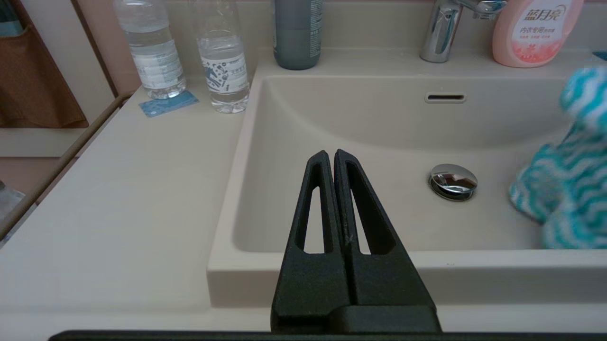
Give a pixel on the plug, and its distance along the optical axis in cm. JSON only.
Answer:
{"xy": [453, 181], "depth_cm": 44.9}

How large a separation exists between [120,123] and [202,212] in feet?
0.75

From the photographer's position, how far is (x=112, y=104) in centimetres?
51.7

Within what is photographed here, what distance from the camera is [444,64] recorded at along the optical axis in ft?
1.62

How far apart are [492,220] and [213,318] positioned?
1.195 ft

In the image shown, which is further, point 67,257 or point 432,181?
point 432,181

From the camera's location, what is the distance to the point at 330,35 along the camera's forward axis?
52.0cm

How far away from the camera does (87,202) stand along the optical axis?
0.33 meters

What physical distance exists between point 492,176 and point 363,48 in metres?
0.30

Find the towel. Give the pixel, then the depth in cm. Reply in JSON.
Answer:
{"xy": [564, 189], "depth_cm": 33.7}

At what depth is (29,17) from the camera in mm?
493

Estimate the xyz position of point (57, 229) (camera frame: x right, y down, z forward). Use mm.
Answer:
(-252, 55, 310)

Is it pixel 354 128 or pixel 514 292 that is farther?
pixel 354 128

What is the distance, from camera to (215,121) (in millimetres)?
455

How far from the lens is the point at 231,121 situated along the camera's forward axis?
45.7cm

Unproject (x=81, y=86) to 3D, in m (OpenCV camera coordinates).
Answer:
(-0.423, -0.170, 0.575)

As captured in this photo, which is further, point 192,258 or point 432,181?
point 432,181

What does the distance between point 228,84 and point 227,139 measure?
86 mm

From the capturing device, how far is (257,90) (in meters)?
0.42
